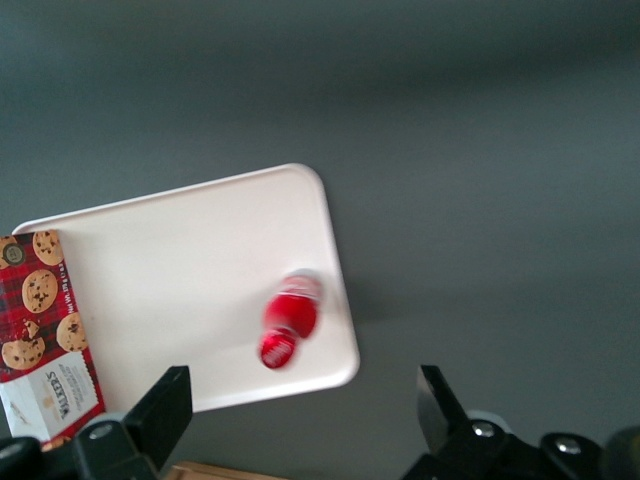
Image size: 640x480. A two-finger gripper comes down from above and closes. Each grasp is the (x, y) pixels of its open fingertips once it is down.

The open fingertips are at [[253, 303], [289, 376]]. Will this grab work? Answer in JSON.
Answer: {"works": true}

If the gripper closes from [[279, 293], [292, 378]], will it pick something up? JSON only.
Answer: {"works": true}

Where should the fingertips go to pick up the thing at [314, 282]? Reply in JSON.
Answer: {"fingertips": [[254, 318], [318, 338]]}

